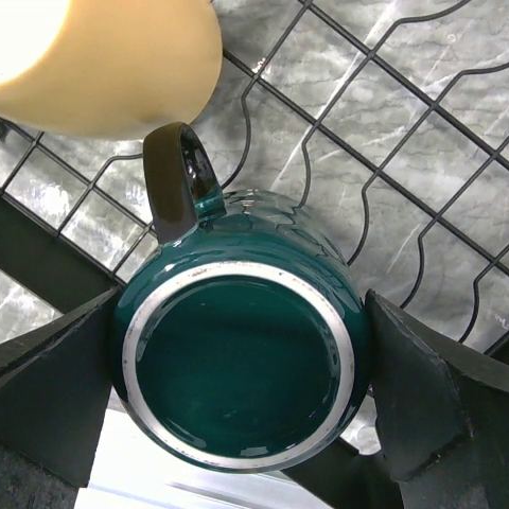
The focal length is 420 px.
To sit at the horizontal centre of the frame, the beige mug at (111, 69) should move right.
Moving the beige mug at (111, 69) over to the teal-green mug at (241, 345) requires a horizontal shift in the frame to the right.
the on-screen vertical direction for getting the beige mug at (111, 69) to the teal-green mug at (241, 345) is down
